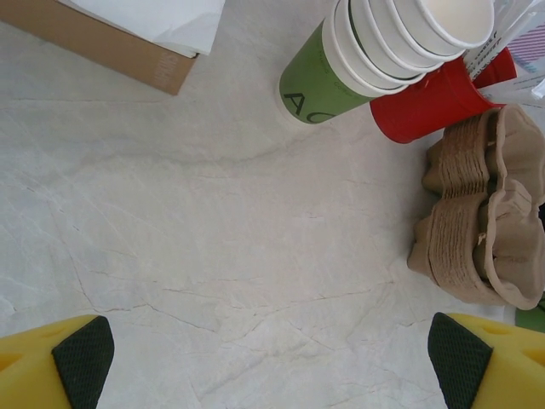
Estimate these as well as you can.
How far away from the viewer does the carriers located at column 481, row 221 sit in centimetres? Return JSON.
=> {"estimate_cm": 31.7}
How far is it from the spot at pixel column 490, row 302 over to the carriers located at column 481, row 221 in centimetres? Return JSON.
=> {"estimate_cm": 8.0}
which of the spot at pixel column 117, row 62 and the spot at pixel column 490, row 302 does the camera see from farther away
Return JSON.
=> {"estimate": "spot at pixel column 490, row 302"}
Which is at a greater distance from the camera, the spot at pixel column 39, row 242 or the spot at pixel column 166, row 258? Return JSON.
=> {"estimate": "spot at pixel column 166, row 258"}
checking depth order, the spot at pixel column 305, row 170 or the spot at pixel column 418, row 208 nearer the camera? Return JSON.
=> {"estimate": "spot at pixel column 305, row 170"}
